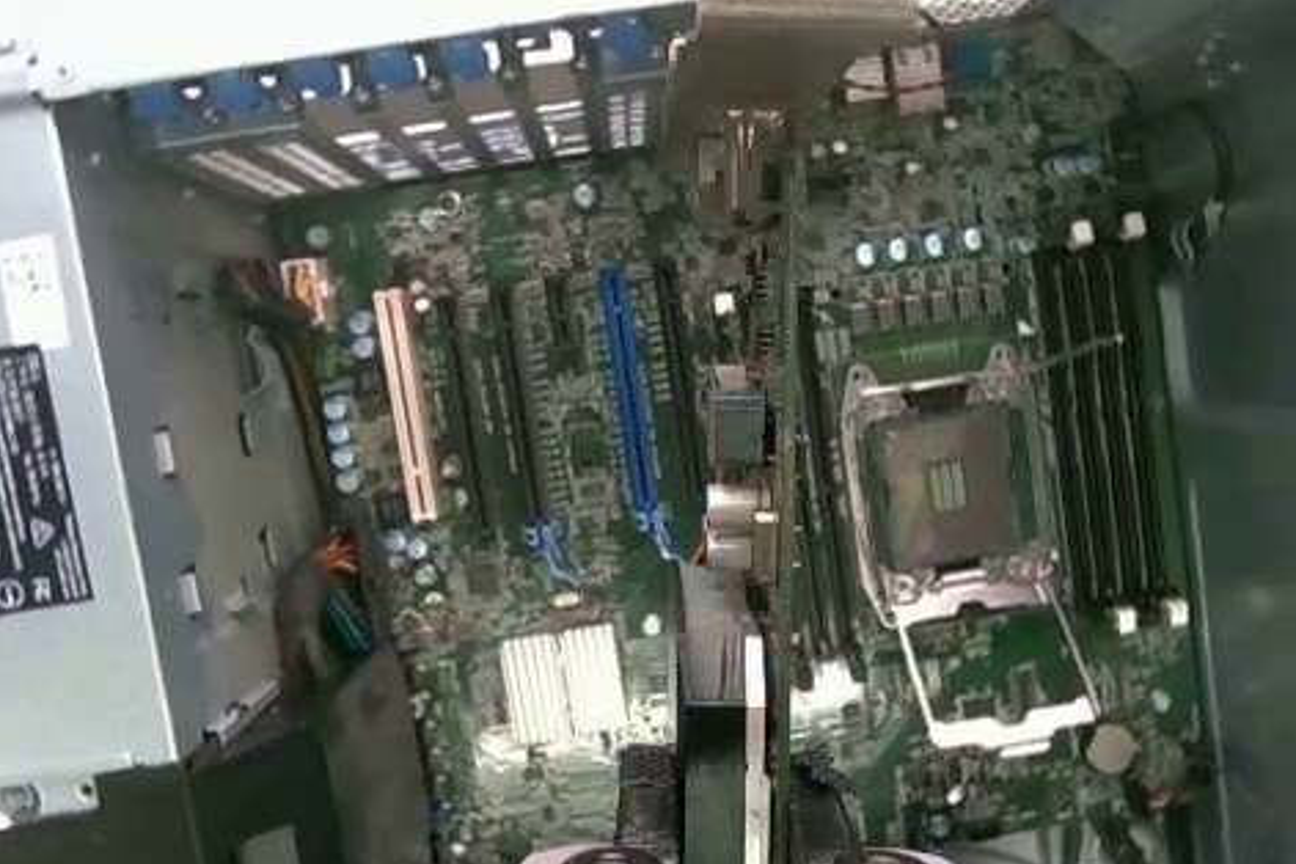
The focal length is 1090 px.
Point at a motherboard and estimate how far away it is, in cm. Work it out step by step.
Position in the image: (535, 337)
Endpoints: (379, 567), (1162, 400)
Size in pixels = √((1162 - 379)² + (567 - 400)²) = 801 px
True size ≈ 30.5 cm
Depth = focal length × true size / size in pixels = 1090 × 30.5 / 801 = 41.5 cm
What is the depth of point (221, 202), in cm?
35.5
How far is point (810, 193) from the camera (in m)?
0.407
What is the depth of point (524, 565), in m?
0.413
